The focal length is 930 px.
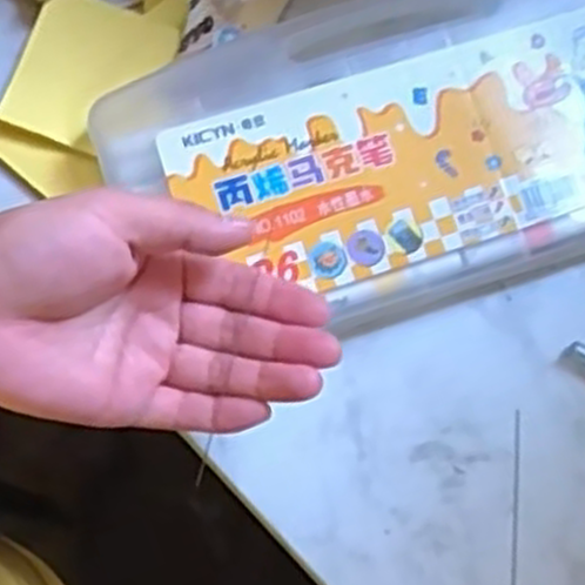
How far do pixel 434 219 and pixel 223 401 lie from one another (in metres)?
0.131

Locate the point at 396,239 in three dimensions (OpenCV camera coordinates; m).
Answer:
(0.046, -0.023, 0.412)

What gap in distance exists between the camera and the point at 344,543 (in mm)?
409

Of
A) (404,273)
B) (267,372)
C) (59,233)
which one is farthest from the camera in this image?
(404,273)

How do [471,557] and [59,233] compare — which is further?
[471,557]

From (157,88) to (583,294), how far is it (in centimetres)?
22.0

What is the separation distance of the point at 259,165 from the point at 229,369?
0.346ft

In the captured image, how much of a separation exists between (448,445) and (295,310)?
11.6 cm

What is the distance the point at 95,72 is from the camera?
44.4 centimetres

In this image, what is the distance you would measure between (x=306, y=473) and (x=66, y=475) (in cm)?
77.1

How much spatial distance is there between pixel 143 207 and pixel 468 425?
7.45 inches

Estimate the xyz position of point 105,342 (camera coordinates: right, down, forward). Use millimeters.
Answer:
(-69, 18, 337)

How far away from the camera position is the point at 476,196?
41.7 centimetres

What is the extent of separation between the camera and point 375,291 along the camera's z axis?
0.411m

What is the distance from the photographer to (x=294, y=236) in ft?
1.342

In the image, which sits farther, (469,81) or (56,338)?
(469,81)

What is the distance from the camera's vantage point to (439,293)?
16.46 inches

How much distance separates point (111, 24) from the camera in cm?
45.3

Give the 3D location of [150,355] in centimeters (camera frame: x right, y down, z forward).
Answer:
(-5.3, 2.4, 34.7)

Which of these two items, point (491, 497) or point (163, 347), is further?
point (491, 497)

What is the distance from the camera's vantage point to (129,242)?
1.053 feet

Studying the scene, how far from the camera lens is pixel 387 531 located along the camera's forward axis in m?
0.412

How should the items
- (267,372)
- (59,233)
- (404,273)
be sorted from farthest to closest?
(404,273) > (267,372) > (59,233)
